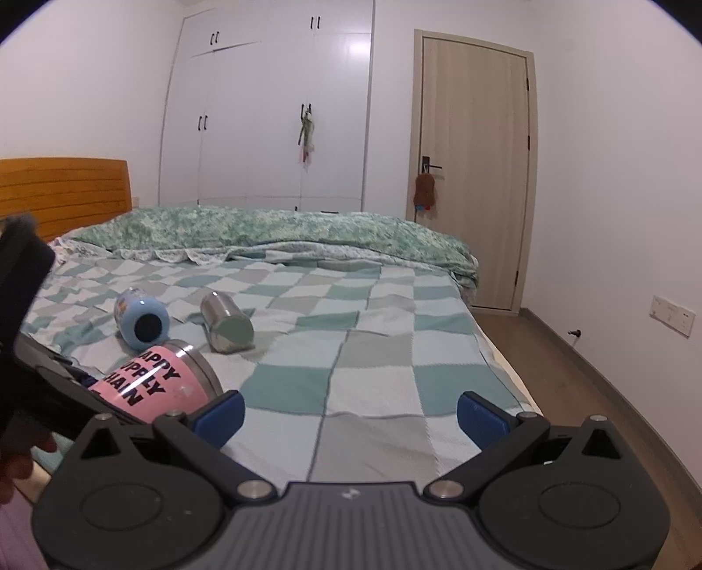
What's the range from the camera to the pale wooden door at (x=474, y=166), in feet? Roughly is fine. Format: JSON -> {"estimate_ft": 6}
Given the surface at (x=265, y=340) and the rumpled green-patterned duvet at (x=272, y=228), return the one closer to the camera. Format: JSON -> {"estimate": "surface at (x=265, y=340)"}
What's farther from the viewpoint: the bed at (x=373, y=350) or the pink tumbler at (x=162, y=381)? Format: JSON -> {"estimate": "bed"}
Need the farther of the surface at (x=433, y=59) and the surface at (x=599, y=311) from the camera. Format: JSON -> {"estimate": "surface at (x=433, y=59)"}
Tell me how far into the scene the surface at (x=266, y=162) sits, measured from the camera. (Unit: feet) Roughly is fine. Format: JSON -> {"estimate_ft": 7}
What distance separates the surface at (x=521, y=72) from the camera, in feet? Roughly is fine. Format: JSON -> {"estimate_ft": 5}
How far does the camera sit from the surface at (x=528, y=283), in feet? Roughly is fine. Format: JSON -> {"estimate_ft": 7}
